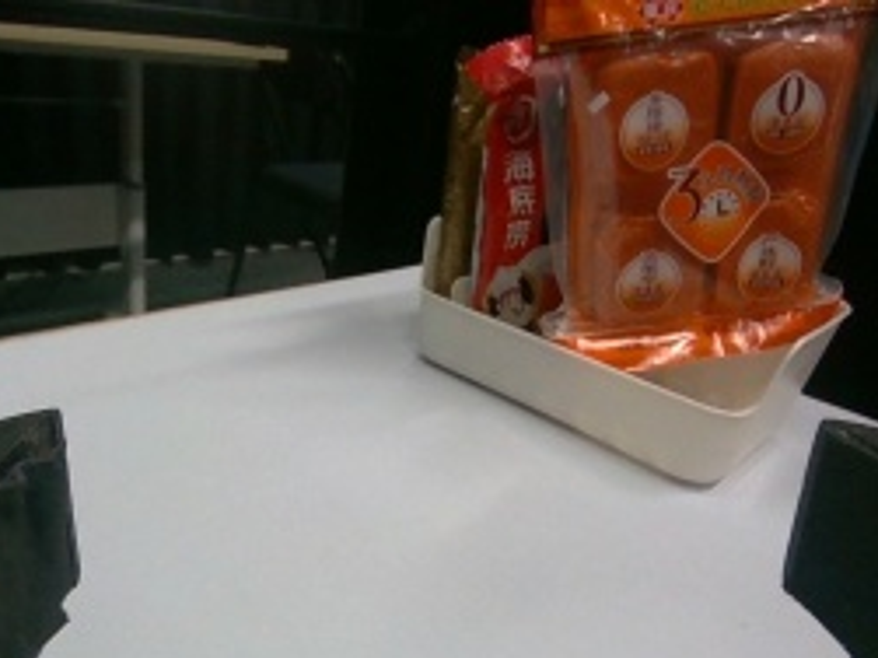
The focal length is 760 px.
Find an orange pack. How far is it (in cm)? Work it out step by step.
Location: (708, 92)
Endpoints: (550, 183), (844, 183)
Apparent size = 844 - 550 = 294 px
Real size ≈ 15.7 cm
Distance = focal length · real size / apparent size = 760 · 15.7 / 294 = 40.6 cm
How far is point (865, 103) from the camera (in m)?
0.40
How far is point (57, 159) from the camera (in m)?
1.95
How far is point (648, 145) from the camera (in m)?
0.40
